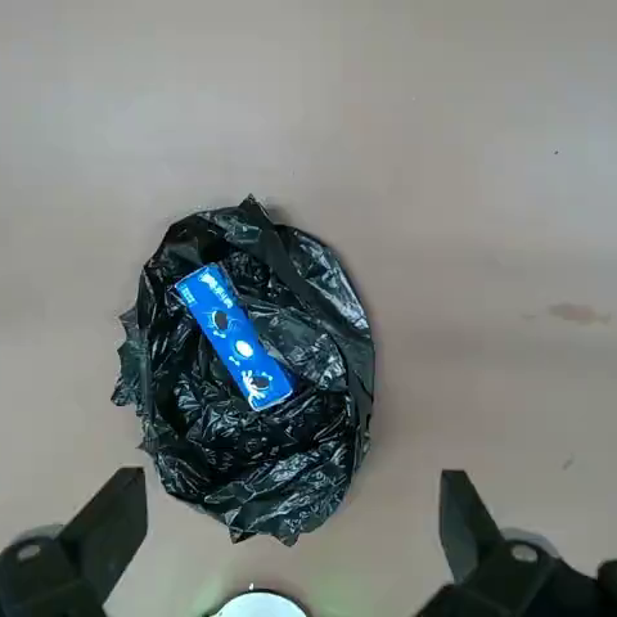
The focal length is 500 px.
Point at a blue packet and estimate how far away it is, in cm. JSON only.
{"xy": [234, 336], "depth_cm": 56.4}
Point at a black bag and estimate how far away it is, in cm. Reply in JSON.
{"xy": [229, 450], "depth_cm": 65.4}
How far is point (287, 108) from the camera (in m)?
0.56
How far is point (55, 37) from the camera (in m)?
0.56
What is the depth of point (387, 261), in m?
0.60
